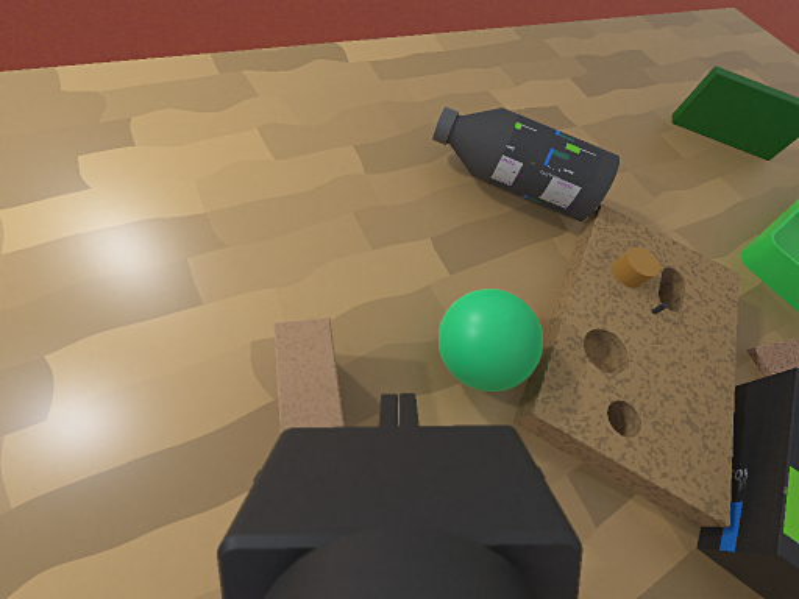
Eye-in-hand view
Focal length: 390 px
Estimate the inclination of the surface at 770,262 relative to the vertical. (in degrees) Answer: 0°
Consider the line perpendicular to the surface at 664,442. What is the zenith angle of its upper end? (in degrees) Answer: 0°
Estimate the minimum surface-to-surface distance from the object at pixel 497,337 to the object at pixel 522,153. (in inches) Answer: 5.0 in
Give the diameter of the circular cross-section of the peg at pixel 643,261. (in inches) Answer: 1.1 in
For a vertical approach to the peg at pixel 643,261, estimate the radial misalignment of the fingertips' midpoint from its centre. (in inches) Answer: 9.3 in
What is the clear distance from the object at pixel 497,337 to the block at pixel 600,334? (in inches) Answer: 0.4 in
